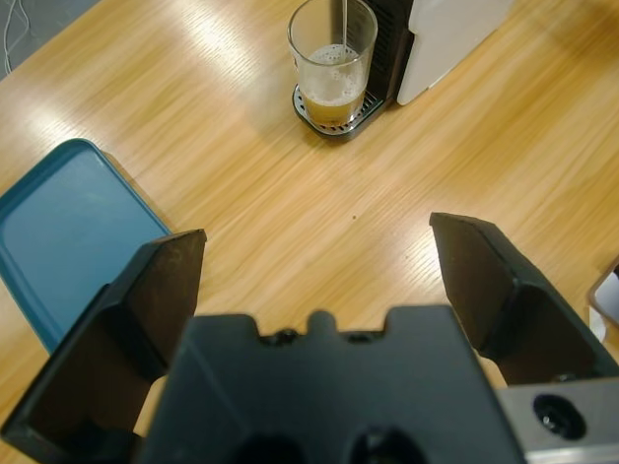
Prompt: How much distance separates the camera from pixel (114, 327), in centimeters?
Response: That's 7.2 cm.

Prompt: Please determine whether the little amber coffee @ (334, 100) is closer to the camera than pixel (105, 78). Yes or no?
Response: yes

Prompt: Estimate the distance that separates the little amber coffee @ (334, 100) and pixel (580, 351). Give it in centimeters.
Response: About 26.5 cm.

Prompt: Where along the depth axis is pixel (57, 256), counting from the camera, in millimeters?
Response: I'd estimate 329 mm.

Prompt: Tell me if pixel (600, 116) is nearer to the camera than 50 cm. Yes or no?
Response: yes

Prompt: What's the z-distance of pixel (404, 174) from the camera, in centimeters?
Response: Approximately 32.6 cm.

